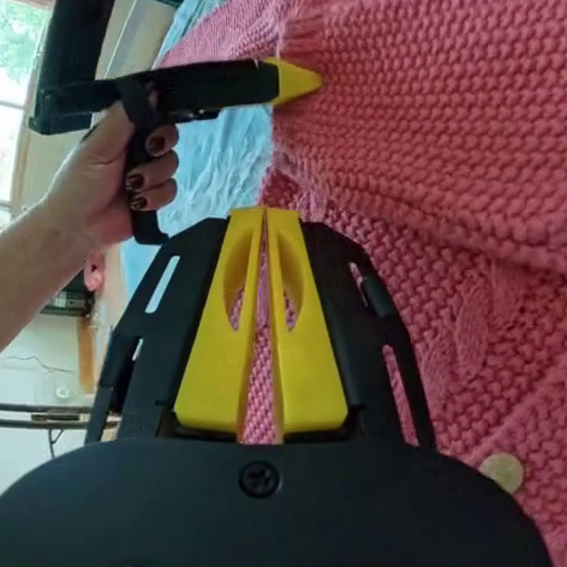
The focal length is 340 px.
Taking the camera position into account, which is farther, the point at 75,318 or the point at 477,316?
the point at 75,318

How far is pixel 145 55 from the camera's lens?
2413 millimetres

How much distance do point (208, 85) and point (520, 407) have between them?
239mm

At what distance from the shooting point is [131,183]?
197mm

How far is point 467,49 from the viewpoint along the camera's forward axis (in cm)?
13.0

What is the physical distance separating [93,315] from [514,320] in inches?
181.81

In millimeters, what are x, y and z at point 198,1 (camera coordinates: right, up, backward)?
(-173, 577, -520)

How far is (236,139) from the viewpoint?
372mm

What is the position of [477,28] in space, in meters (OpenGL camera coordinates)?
(0.104, 0.124, -0.123)

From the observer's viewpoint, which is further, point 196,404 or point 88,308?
point 88,308

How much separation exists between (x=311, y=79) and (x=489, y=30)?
119 millimetres

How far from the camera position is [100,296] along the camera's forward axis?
3.772 meters

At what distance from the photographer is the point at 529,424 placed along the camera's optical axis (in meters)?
0.131

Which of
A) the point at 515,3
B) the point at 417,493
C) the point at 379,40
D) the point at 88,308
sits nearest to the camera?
the point at 417,493

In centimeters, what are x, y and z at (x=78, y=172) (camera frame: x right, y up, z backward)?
(-13.0, 6.6, -18.0)

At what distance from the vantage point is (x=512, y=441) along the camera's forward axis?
0.137 meters

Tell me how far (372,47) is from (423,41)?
0.035 meters

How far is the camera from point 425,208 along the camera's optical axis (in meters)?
0.164

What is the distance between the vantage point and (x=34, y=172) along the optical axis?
9.662 ft

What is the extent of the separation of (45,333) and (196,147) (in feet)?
14.538

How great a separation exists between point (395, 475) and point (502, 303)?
13.3 centimetres

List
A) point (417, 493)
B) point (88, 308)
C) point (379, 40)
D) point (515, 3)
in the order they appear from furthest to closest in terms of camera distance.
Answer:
point (88, 308) > point (379, 40) > point (515, 3) > point (417, 493)
